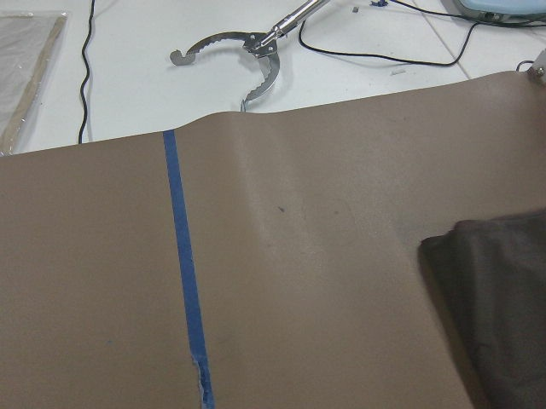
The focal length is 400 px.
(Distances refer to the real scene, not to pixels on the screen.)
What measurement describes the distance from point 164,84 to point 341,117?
0.927ft

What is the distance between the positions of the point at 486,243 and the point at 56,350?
314mm

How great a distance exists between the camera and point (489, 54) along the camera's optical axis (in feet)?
1.913

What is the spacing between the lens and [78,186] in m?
0.324

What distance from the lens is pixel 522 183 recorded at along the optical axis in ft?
1.094

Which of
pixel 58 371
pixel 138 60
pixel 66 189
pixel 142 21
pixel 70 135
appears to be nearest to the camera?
pixel 58 371

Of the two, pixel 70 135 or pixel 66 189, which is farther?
pixel 70 135

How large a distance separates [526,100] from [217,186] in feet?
1.017

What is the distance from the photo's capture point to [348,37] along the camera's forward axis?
599 mm

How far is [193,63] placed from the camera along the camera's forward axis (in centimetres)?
56.0

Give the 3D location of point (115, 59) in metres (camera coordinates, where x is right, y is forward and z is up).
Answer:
(-0.224, 0.563, 0.210)

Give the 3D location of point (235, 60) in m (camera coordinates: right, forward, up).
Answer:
(-0.054, 0.567, 0.210)

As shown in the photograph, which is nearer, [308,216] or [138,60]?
[308,216]

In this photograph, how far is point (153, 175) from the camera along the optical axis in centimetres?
33.0

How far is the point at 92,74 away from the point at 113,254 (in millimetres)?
358

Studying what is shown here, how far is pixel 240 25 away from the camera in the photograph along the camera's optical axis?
0.609 m

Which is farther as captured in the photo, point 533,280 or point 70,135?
point 70,135

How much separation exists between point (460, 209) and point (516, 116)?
5.10 inches

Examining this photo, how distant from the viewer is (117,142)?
348 mm

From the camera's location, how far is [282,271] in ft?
0.946

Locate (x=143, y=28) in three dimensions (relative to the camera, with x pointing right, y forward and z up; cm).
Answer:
(-19.6, 60.0, 27.0)

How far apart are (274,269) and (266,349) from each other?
5.6cm

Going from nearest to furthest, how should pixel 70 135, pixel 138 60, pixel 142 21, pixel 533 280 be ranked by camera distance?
pixel 533 280 → pixel 70 135 → pixel 138 60 → pixel 142 21
